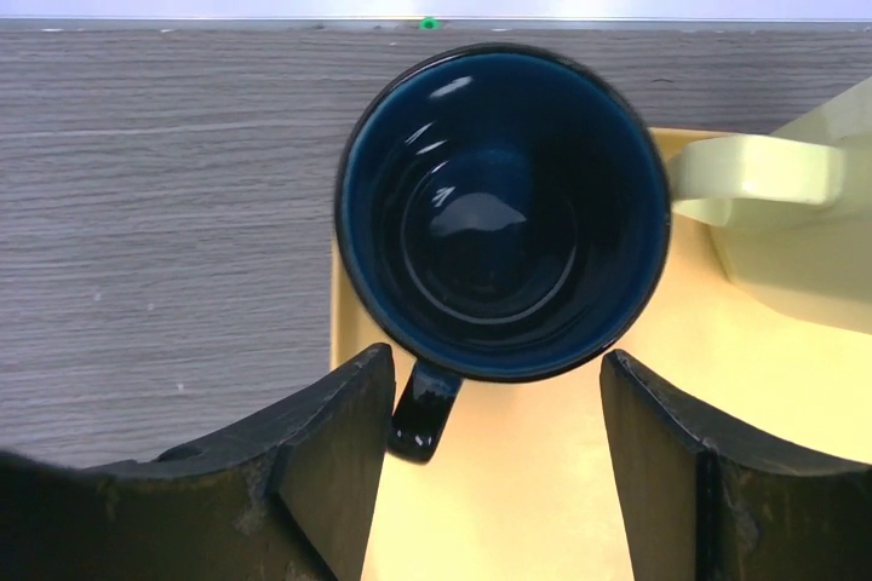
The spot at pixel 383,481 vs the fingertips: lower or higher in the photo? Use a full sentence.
The spot at pixel 383,481 is lower in the photo.
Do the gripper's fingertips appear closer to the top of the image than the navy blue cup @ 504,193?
No.
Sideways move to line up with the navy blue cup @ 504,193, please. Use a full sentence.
Taken left-right from the claw, the navy blue cup @ 504,193 is located 0.2 centimeters to the right.
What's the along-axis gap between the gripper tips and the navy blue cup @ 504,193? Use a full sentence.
Moving straight along its axis, the tool tip reaches the level of the navy blue cup @ 504,193 after 3.3 centimeters.
